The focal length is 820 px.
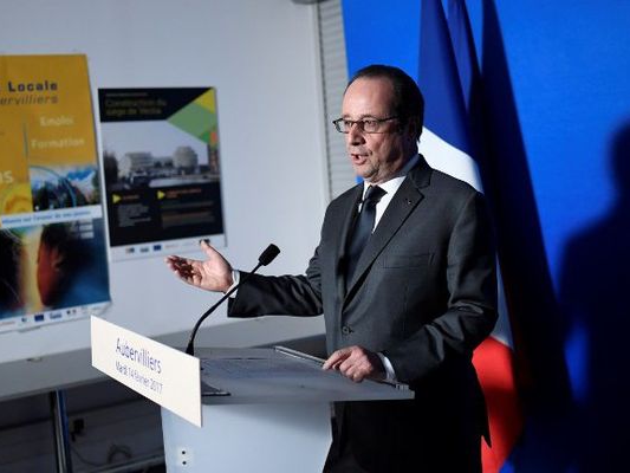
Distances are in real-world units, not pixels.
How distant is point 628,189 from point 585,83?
13.5 inches

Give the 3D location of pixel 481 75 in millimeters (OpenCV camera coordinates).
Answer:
(553, -535, 2734)

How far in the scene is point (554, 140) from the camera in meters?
2.52

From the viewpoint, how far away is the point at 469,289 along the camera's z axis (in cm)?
168

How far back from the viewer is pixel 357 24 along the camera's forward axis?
10.9ft

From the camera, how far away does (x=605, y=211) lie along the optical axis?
7.81 ft

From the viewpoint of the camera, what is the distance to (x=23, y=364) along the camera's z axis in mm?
3317

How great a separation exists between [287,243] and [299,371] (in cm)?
252

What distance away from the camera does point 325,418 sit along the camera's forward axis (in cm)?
181

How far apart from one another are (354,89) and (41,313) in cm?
217

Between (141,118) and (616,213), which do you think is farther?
(141,118)

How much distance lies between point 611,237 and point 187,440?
4.42 ft

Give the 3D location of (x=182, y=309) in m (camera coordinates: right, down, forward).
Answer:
(-0.61, 0.34, 3.81)

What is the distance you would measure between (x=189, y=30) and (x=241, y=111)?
0.45 m

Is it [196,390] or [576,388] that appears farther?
[576,388]

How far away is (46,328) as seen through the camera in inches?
137

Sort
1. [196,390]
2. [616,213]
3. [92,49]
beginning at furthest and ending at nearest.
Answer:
[92,49]
[616,213]
[196,390]

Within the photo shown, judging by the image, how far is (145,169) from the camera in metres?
3.72

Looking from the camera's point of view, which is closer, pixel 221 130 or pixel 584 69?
pixel 584 69

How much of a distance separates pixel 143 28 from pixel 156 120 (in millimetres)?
407

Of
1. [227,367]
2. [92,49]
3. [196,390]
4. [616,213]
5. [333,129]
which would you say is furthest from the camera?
[333,129]

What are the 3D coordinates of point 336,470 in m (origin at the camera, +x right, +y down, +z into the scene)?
(0.05, 0.52, 1.83)

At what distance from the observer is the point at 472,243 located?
1.71 metres
